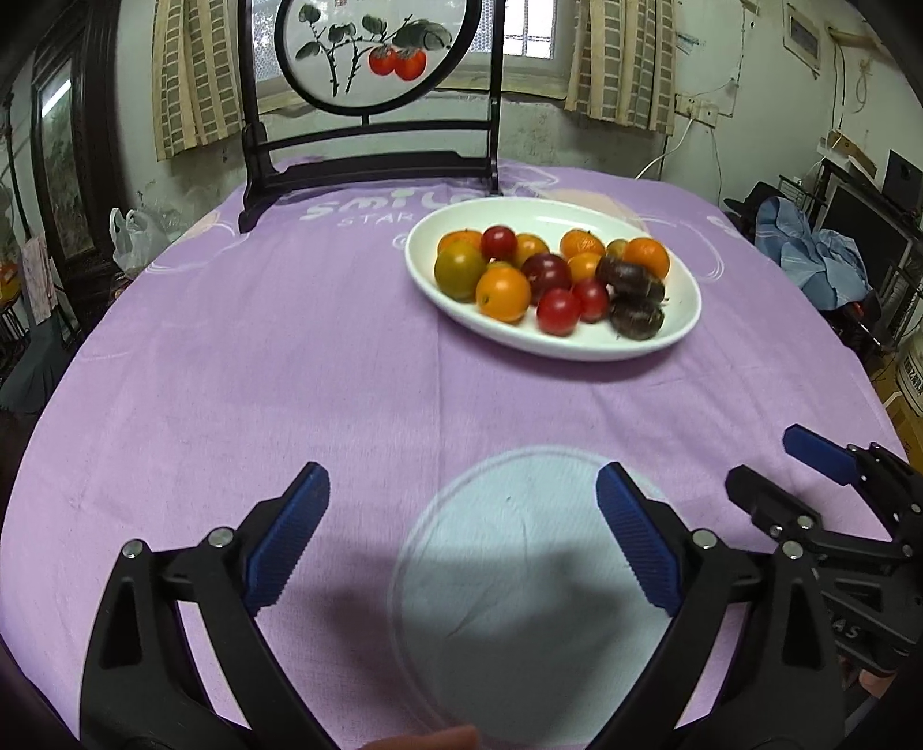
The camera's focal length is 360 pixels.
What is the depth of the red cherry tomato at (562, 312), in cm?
24.3
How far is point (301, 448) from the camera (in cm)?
17.9
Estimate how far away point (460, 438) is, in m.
0.188
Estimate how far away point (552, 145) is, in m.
0.924
